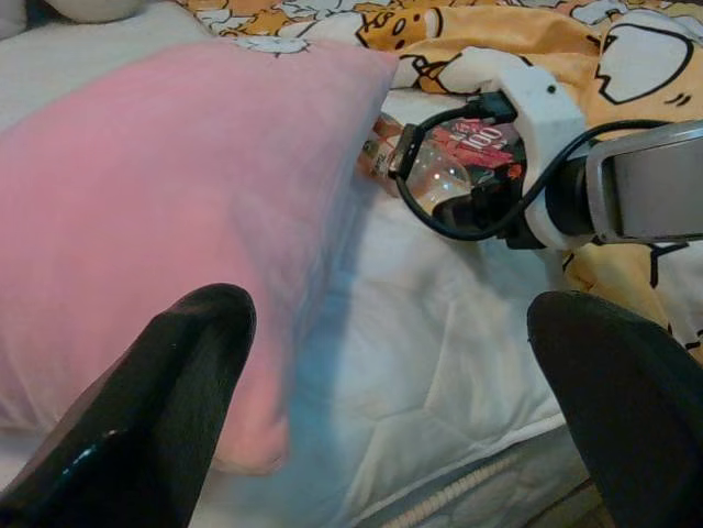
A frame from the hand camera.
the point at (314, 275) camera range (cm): 24.4
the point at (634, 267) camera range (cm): 33.8
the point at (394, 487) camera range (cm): 28.1
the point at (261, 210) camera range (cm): 22.3
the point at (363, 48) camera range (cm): 40.2
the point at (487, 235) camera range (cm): 29.5
